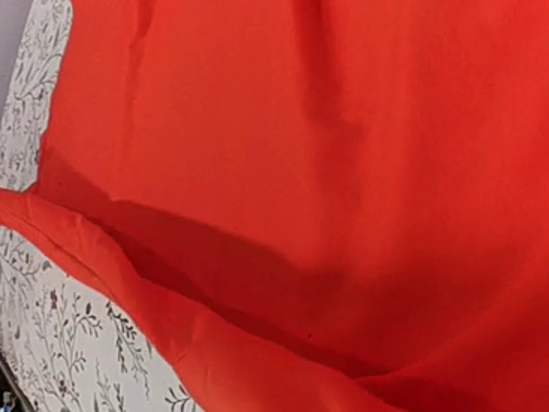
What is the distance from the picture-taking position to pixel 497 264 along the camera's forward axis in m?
0.15

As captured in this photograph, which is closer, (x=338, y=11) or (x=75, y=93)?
(x=338, y=11)

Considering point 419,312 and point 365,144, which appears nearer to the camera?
point 419,312

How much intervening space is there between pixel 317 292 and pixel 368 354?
3.5 cm

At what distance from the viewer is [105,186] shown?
35.7 cm

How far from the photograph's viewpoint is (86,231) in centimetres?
32.4

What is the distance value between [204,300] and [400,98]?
0.14 meters

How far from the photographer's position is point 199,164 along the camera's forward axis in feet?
0.89

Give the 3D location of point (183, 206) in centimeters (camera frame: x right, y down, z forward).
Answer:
(-5.1, 0.0, 28.1)

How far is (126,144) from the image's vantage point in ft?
1.11

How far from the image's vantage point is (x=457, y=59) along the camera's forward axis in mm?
162

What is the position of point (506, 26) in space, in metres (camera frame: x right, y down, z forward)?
(0.075, -0.062, 0.151)

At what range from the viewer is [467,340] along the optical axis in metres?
0.15

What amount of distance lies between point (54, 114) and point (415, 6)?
15.23 inches

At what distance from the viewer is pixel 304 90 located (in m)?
0.22

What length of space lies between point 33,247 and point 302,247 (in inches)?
14.69

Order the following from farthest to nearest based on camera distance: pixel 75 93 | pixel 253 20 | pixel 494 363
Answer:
pixel 75 93 > pixel 253 20 > pixel 494 363

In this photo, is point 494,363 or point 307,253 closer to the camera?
point 494,363

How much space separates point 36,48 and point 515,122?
0.60 metres

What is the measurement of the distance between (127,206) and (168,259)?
65 mm

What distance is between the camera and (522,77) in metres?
0.15

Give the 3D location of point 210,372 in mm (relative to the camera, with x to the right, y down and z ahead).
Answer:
(-25, 61, 182)

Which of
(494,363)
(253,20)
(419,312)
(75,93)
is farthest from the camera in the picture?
(75,93)
